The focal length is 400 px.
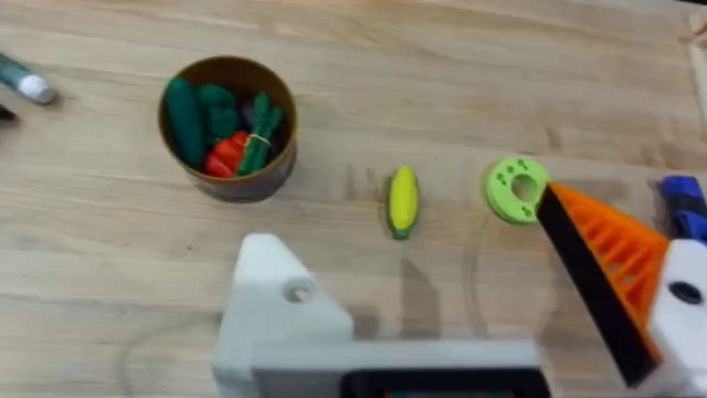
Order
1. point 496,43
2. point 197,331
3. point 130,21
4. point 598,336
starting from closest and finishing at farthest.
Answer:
point 197,331, point 598,336, point 130,21, point 496,43

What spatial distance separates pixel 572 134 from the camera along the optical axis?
2.128ft

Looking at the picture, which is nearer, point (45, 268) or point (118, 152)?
point (45, 268)

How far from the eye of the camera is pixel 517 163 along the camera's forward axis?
1.814ft

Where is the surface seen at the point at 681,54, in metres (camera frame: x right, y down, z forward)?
(0.635, -0.285, 0.772)

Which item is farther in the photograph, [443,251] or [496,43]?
[496,43]

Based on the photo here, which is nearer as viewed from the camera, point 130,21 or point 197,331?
point 197,331

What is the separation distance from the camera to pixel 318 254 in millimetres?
496

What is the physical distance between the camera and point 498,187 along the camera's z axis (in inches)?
21.23

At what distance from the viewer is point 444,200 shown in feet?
1.831

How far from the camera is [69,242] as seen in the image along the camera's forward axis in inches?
17.92

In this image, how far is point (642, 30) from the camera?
78.4 centimetres

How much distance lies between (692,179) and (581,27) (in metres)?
0.354

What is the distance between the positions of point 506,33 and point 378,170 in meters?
0.390

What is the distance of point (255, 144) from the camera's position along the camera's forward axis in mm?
449

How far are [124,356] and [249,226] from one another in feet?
0.617

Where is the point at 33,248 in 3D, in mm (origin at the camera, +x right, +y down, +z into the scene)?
(-352, 50, 446)

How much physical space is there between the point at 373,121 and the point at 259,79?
0.202 metres

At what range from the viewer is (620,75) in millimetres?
726

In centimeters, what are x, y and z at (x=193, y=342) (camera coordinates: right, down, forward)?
(-16.8, 14.9, 43.2)

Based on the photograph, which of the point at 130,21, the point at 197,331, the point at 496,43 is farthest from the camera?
the point at 496,43

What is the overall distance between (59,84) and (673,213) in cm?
87.7

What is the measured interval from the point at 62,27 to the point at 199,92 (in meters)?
0.313
